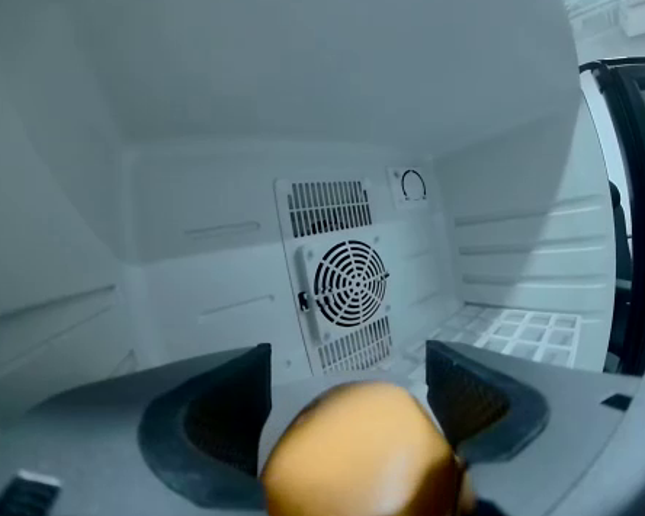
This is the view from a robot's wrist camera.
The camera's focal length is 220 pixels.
### The point at x=430, y=243 from the round fan grille at pixel x=350, y=279, distance? Round it.
14 centimetres

### Check whether the distance from the camera to the round fan grille at pixel x=350, y=279 is below 30 centimetres. Answer yes or no.
yes

### Range to the point at x=268, y=320? Round it.
18 centimetres

### Compute the norm of the vector from the point at x=535, y=233 to the point at x=279, y=343. Round it.
29 centimetres

### Length of the straight line joining the point at x=268, y=320 and the point at x=281, y=154? Round it.
14 centimetres

### Give me the depth of the point at x=535, y=233. Round it.
18 centimetres

### Estimate the camera's range to the point at x=430, y=243. Round it.
27 centimetres

### Give the depth of the point at x=451, y=173 relative to the camera. Round it.
25 centimetres

